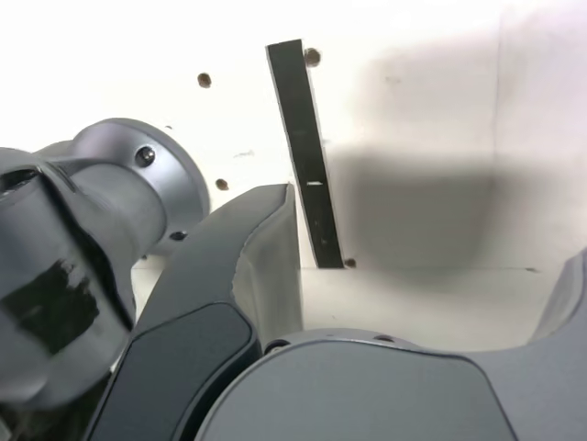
Hey, how wide's the strip (mm)? Answer: 20 mm
What is the longest measurement of the strip (mm)? Answer: 148 mm
